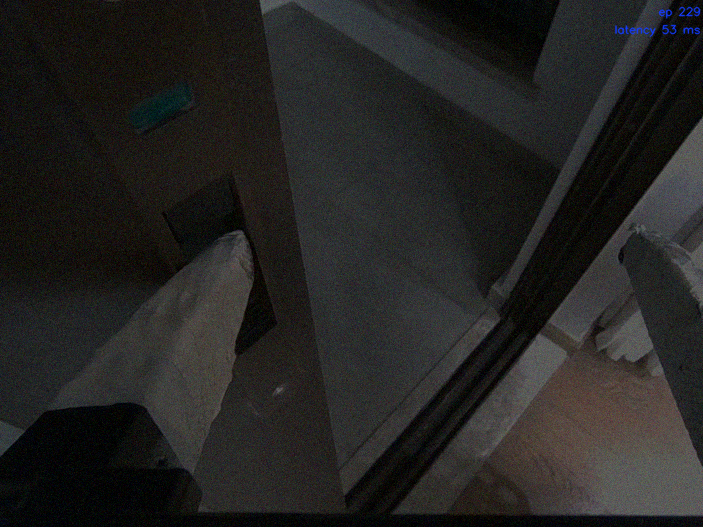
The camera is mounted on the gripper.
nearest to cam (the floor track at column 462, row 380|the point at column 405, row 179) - the floor track at column 462, row 380
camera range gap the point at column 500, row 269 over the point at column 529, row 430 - 0.26 m
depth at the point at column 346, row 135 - 1.62 m
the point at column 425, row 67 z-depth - 1.65 m
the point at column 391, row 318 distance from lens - 1.32 m
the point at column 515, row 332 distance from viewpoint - 1.32 m
